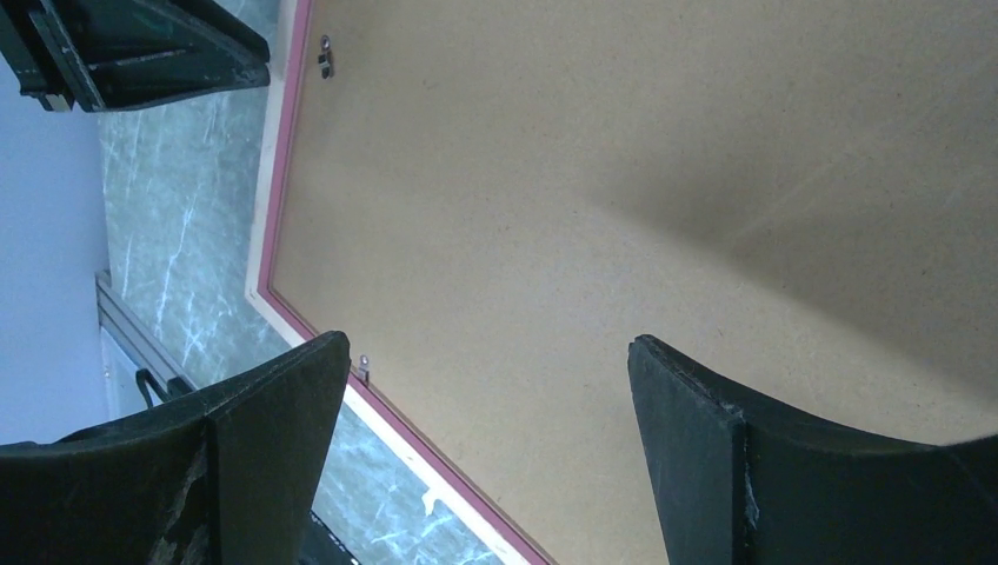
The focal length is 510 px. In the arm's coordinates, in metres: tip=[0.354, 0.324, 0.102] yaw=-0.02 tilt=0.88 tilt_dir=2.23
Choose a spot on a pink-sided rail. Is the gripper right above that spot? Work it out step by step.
Pink-sided rail: at (479, 503)
Where the gripper would land: (619, 287)
Gap right in the picture ≈ -0.076 m
Gap up in the picture ≈ -0.136 m
Picture right, in the arm's axes = (cos(yaw), sin(yaw)) = (cos(-0.02), sin(-0.02)) = (1.000, -0.020)
Picture up, in the arm's axes = (-sin(yaw), cos(yaw)) = (0.020, 1.000)
Move = gap right · picture right + gap up · picture up = -0.076 · (1.000, -0.020) + (-0.136) · (0.020, 1.000) = (-0.079, -0.134) m
New position = tip + move = (0.354, 0.324) + (-0.079, -0.134) = (0.275, 0.190) m
Length of the move = √((-0.079)² + (-0.134)²) = 0.156 m
Lined up (within 0.02 m)? 0.156 ≥ 0.02, so no
